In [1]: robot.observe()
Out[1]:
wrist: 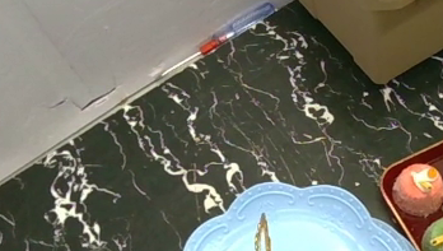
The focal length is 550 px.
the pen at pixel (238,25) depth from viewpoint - 0.79 m
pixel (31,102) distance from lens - 0.73 m
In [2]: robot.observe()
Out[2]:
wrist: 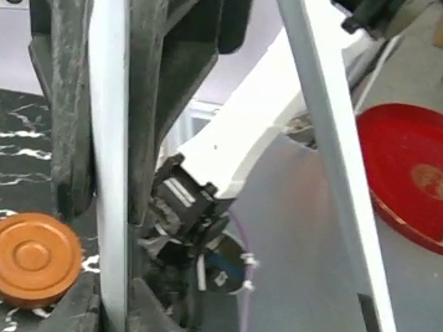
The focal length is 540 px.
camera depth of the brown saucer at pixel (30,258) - 0.55 m
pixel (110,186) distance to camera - 0.10 m
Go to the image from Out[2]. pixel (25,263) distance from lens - 0.54 m
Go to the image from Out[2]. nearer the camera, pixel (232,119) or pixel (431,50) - pixel (232,119)
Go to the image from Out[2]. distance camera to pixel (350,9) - 0.49 m
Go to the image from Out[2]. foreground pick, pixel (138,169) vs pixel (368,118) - pixel (138,169)
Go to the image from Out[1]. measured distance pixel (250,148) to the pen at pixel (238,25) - 0.21 m
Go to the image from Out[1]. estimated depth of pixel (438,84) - 0.65 m
